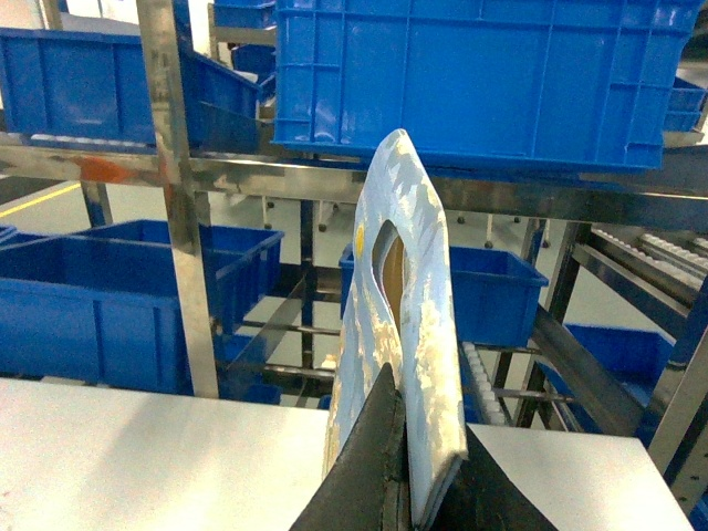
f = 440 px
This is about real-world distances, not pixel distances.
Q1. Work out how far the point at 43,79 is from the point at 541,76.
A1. 83 centimeters

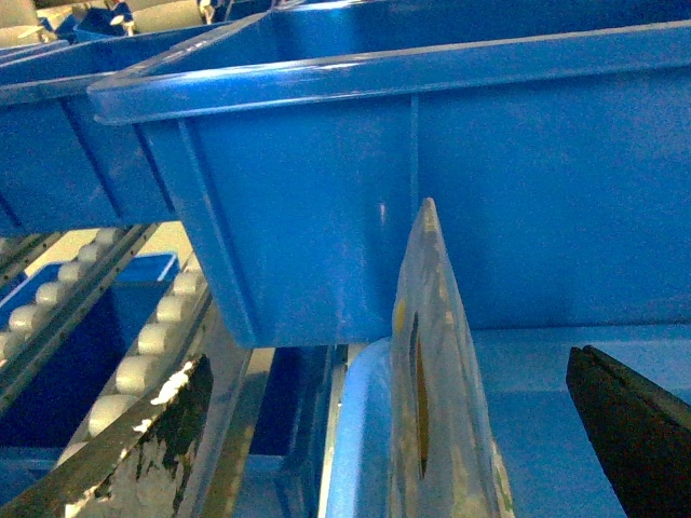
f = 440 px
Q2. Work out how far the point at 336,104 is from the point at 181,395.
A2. 14 centimeters

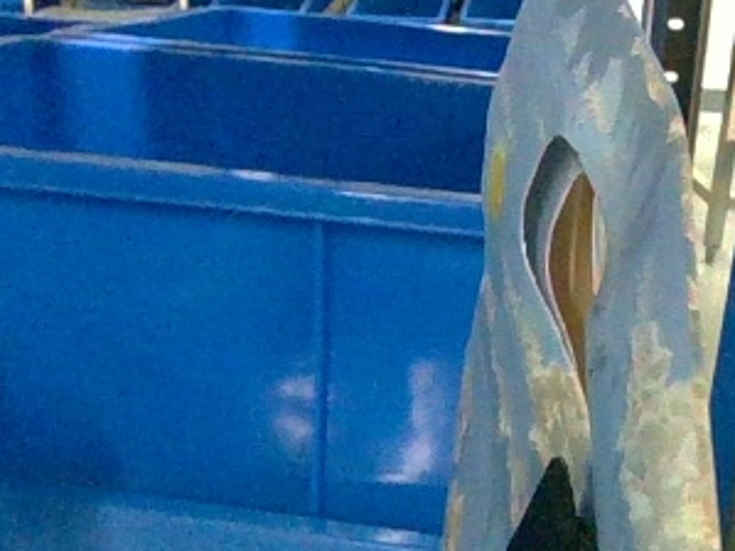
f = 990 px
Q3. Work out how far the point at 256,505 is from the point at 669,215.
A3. 40 centimeters

